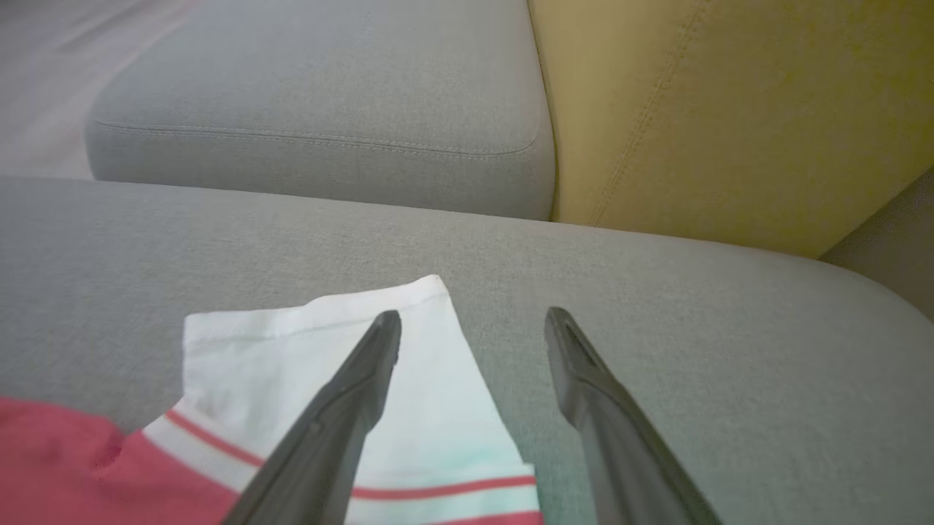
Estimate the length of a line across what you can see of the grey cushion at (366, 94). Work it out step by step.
True span ≈ 52.2 cm
Opposite edges: (123, 72), (547, 111)
Apparent span = √((547 - 123)² + (111 - 72)²) = 426 px
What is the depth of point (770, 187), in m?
0.320
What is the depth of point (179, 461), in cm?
14.1
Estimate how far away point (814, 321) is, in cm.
23.8
